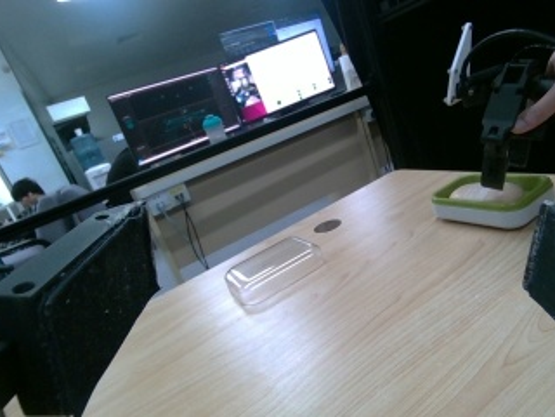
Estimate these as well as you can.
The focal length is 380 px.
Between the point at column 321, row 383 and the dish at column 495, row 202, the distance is 0.30 meters.
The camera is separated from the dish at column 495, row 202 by 0.44 meters.
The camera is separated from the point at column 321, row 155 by 1.61 meters.
